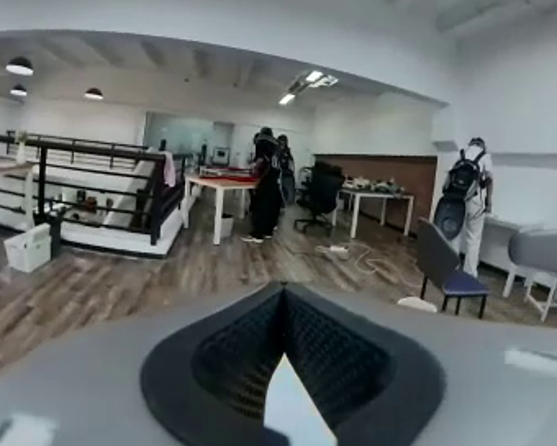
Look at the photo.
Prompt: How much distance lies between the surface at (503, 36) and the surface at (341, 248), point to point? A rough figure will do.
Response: roughly 3.6 meters

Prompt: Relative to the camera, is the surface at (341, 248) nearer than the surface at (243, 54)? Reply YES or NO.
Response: NO

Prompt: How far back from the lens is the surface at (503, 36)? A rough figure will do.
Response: roughly 1.9 meters

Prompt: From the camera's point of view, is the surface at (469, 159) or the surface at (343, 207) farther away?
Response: the surface at (343, 207)

